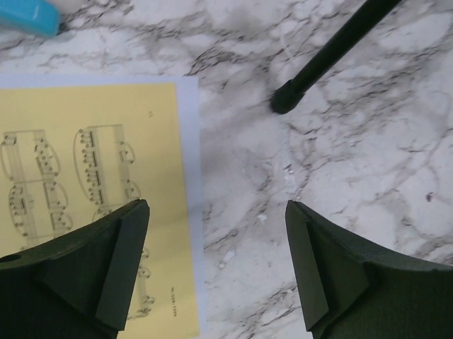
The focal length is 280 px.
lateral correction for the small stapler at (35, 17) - 0.10m left
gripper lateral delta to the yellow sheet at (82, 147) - 0.10m left
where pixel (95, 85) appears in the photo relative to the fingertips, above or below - above
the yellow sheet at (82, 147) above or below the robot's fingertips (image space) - above
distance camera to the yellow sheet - 0.19m
